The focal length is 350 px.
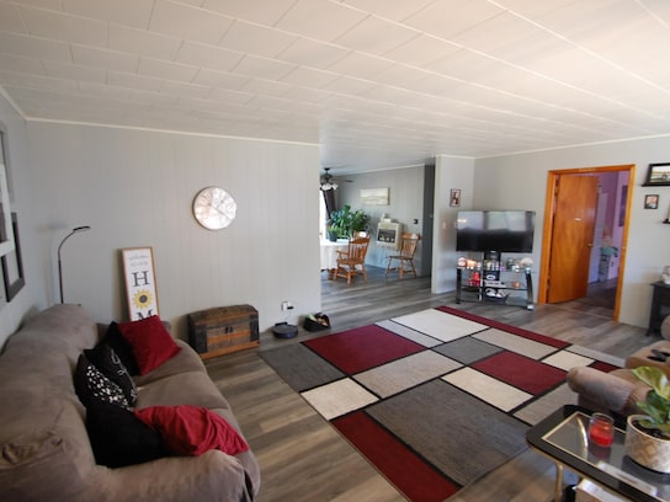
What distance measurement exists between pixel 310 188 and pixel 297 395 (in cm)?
262

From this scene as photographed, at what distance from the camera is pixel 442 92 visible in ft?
8.51

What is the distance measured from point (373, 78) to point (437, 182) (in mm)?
4234

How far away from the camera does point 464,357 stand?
3822 millimetres

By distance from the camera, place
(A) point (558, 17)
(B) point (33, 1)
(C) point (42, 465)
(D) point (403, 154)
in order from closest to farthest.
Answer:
1. (C) point (42, 465)
2. (B) point (33, 1)
3. (A) point (558, 17)
4. (D) point (403, 154)

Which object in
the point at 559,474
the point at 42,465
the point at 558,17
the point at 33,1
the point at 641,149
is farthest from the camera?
the point at 641,149

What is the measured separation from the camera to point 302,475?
2.16 m

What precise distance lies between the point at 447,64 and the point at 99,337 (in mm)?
3221

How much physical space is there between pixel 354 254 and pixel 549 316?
364 centimetres

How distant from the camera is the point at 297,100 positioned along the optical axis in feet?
8.71

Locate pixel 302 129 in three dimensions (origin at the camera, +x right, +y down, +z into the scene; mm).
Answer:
(-352, -1267, 3684)

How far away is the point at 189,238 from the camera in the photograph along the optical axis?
387 cm

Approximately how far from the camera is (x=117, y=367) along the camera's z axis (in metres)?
2.15

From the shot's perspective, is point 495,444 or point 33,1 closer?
point 33,1

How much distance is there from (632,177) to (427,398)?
4.18 m

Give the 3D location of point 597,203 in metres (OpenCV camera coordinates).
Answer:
(4.78, -0.86, 6.71)

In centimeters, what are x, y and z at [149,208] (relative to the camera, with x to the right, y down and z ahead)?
(-195, -44, 361)

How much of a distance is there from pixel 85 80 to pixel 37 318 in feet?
5.26

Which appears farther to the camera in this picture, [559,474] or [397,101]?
[397,101]

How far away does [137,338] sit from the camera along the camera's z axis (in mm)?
2636

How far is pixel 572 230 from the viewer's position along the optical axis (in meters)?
5.90

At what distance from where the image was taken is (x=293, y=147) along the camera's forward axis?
4437 mm

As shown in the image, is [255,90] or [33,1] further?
[255,90]
